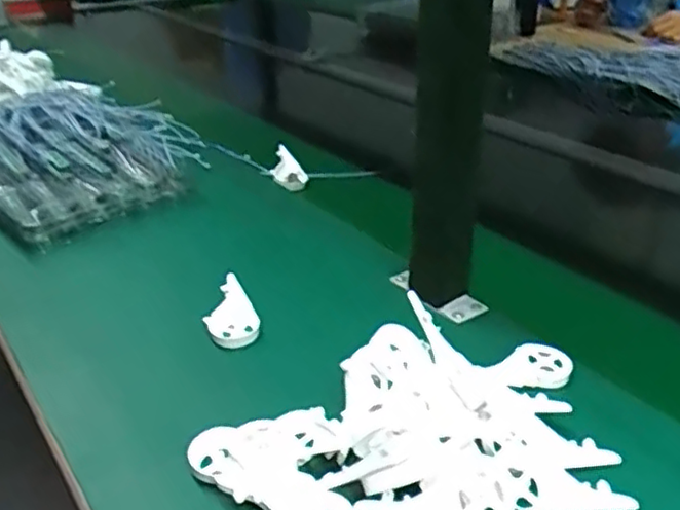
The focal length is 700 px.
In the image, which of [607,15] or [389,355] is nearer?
[389,355]

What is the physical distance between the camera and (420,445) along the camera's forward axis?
461 millimetres

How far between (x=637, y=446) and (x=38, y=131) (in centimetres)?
88.5

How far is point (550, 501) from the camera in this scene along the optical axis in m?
0.466

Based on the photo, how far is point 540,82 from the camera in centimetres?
184.0

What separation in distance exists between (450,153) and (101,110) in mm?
664

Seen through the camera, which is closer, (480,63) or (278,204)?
(480,63)

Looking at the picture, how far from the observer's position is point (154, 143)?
99.6 cm

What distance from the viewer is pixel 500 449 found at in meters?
0.481

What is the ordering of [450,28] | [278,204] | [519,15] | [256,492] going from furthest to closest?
1. [519,15]
2. [278,204]
3. [450,28]
4. [256,492]

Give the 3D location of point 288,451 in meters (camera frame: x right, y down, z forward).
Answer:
(-0.036, 0.138, 0.491)

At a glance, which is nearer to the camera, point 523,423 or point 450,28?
point 523,423

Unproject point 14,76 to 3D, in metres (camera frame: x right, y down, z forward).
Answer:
(-0.516, -0.283, 1.109)

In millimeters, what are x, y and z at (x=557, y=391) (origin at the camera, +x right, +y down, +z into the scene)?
(170, 107, 548)

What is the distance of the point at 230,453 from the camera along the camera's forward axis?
50.2 centimetres

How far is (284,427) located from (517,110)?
1.549 metres

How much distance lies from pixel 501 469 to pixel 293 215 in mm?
618

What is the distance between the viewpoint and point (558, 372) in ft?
1.868

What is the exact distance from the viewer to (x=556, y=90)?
1.910 meters

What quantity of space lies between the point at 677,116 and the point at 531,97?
70.4 cm

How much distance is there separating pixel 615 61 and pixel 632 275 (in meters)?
0.483

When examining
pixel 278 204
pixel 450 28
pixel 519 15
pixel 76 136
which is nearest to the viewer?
pixel 450 28

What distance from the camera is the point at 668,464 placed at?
0.487 meters
